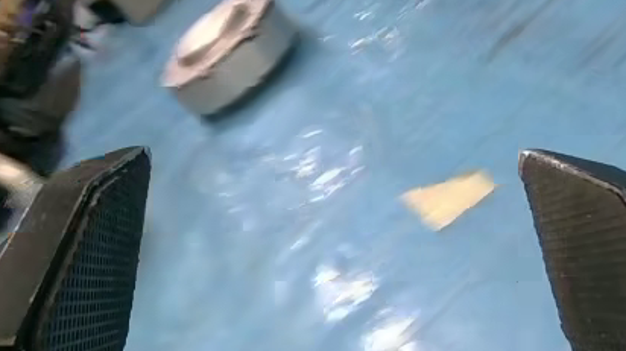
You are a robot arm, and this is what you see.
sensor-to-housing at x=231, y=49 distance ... 36.0cm
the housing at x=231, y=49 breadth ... 8.5cm
